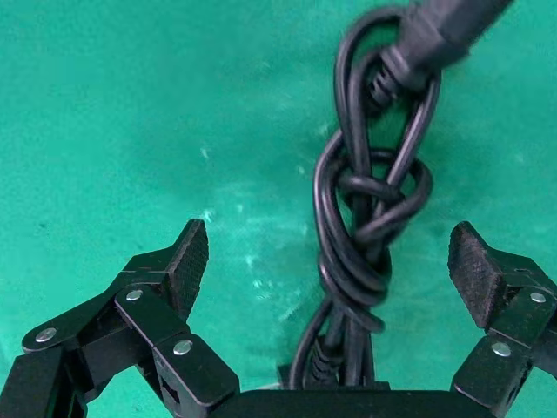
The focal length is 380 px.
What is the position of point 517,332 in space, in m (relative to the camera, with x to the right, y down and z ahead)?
(0.057, 0.029, 0.086)

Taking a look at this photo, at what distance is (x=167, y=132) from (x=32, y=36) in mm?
71

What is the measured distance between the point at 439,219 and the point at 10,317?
0.247m

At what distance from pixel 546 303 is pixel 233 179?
135 millimetres

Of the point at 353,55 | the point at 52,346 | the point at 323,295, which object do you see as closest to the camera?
the point at 52,346

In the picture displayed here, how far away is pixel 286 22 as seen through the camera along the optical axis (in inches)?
6.28

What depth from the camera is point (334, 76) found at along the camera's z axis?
0.494ft

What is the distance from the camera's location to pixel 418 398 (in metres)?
0.069

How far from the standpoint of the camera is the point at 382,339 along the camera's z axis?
0.205 metres

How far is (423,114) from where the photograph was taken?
0.475 feet

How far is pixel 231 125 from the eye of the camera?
17.7 centimetres

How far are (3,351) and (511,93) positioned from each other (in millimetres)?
312

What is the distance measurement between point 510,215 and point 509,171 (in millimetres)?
22

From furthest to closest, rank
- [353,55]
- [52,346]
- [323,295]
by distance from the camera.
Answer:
[323,295] → [353,55] → [52,346]

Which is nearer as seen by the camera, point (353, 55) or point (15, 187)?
point (353, 55)

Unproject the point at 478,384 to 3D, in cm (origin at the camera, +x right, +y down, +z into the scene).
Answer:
(4.0, 3.5, 7.2)

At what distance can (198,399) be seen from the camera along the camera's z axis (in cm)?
7.4

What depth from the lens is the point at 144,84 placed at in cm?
17.7

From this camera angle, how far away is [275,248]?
0.194m

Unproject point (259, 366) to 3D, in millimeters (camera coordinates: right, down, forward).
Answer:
(-11, 92, 220)

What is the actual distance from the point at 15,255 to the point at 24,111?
3.17 inches

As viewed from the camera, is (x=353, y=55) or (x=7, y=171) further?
(x=7, y=171)

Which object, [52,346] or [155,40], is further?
[155,40]
